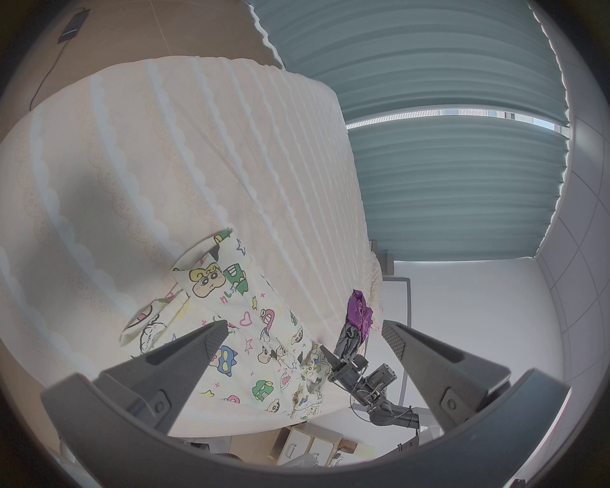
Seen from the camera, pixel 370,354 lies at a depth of 1.371 metres.
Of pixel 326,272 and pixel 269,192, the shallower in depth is pixel 269,192.
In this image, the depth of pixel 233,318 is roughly 0.194 metres.
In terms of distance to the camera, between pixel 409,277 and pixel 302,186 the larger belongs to pixel 409,277.
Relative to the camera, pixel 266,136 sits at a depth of 0.289 metres.
